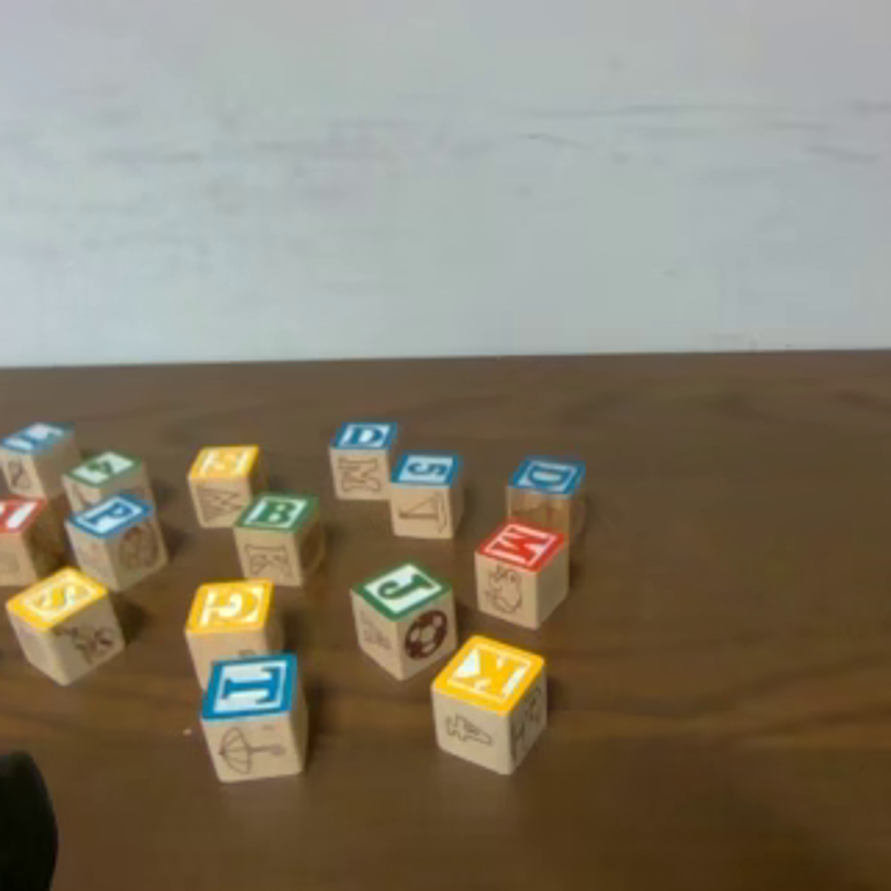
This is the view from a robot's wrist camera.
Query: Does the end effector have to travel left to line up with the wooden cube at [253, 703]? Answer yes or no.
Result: Yes
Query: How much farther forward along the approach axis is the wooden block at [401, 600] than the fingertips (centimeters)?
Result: About 22.6 cm along the axis.
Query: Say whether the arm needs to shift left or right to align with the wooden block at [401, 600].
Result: My answer: left.
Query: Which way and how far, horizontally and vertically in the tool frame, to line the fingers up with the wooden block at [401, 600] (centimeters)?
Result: You'd move 3.5 cm left and 10.9 cm down.
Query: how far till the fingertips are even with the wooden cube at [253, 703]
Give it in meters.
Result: 0.174 m along the approach axis.
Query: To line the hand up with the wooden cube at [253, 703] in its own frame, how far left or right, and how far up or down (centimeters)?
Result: Shift 8.0 cm left and 11.8 cm down.
